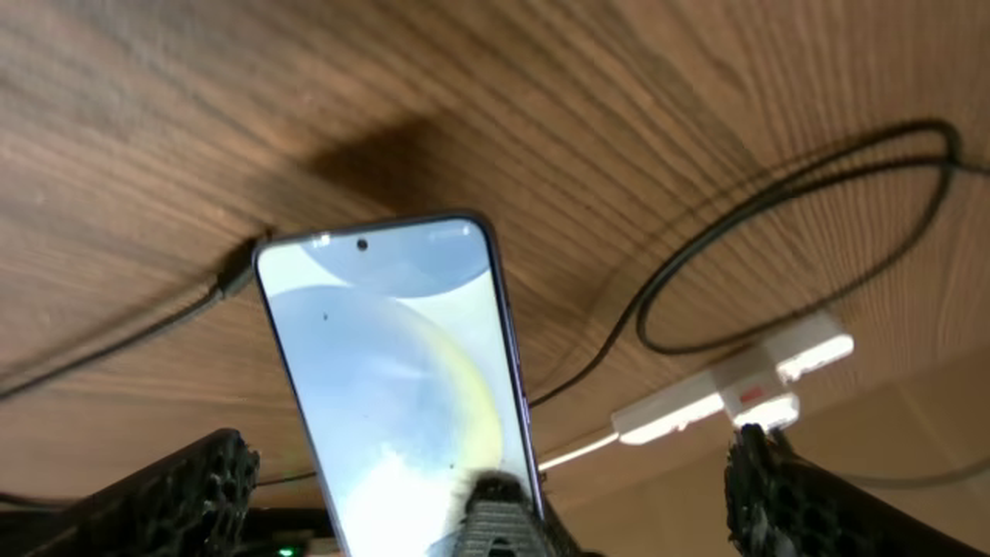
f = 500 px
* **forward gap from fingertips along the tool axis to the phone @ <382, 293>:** 5.9 centimeters
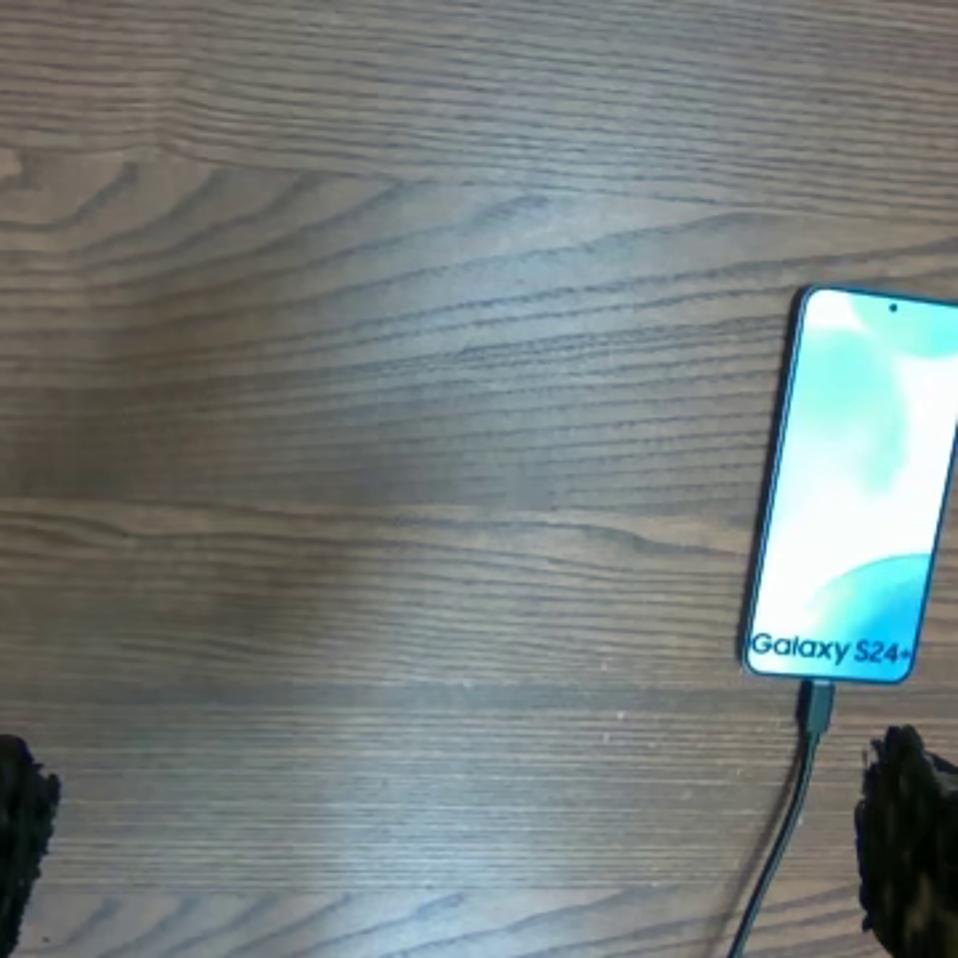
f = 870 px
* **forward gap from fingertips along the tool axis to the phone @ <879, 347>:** 25.5 centimeters
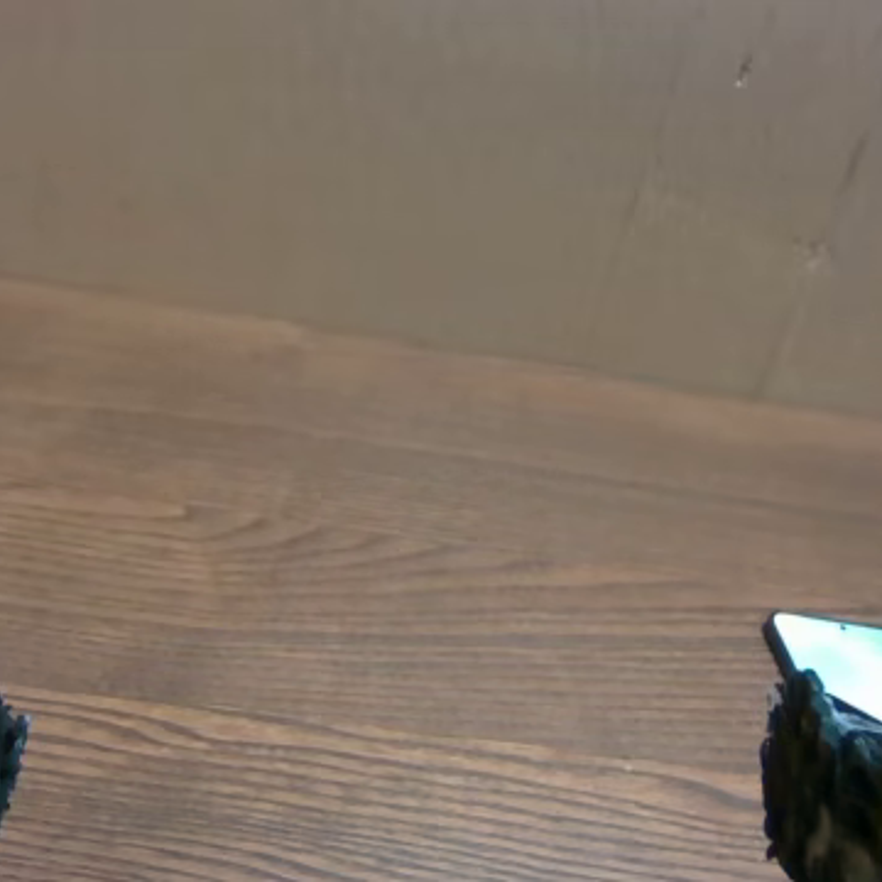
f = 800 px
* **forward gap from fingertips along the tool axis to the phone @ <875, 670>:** 20.9 centimeters
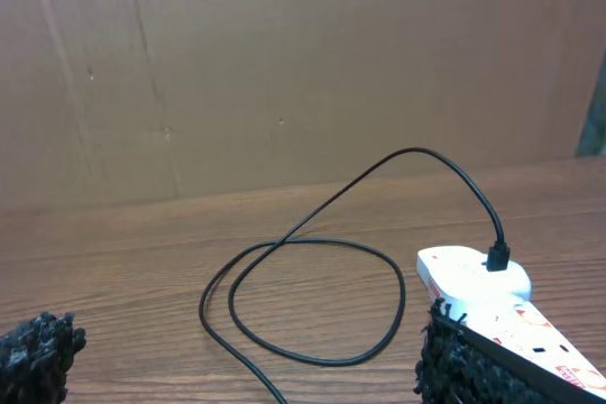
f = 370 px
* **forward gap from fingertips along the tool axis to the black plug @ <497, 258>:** 16.7 centimeters
